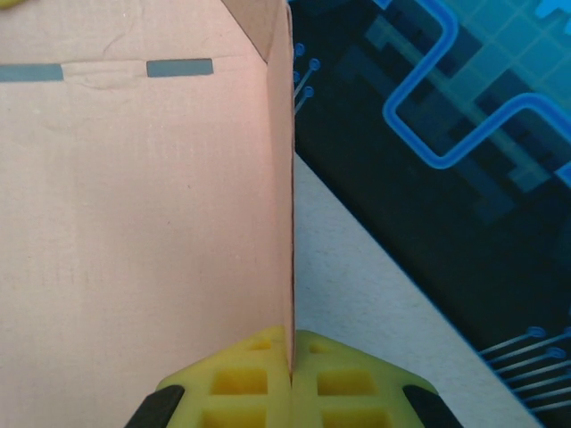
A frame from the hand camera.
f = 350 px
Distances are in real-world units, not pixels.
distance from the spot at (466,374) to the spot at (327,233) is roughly 286 mm
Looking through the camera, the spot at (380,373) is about 67 mm away.
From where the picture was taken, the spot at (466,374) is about 502 mm away.
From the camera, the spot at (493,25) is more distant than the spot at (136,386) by 300 mm.
